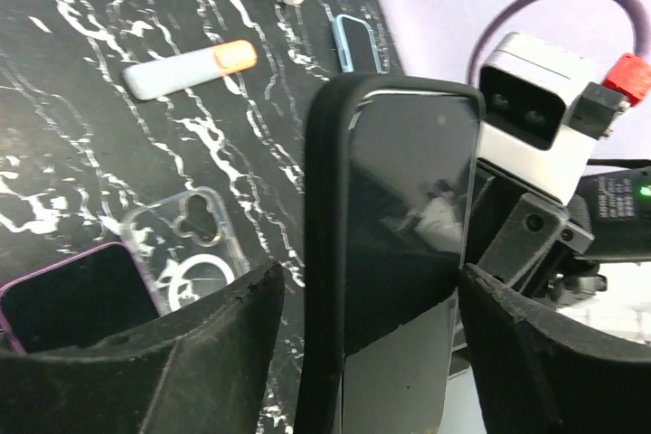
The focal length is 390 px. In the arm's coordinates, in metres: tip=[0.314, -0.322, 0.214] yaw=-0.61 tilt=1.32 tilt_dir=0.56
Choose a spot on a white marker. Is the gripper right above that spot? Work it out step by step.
White marker: at (190, 68)
Going straight down, the gripper lands at: (125, 283)
Offset right in the image ≈ 0.019 m
Offset up in the image ≈ 0.165 m
Image right, in the arm's axes = (cos(yaw), sin(yaw)) = (cos(-0.61), sin(-0.61)) = (0.820, -0.573)
Image up, in the arm's axes = (-sin(yaw), cos(yaw)) = (0.573, 0.820)
Move = offset right × image right + offset up × image up = 0.019 × (0.820, -0.573) + 0.165 × (0.573, 0.820) = (0.110, 0.124) m
Target = tip + move = (0.314, -0.322) + (0.110, 0.124) = (0.424, -0.198) m
Distance to move = √(0.110² + 0.124²) = 0.166 m
Lined up (within 0.02 m)? 0.166 ≥ 0.02, so no
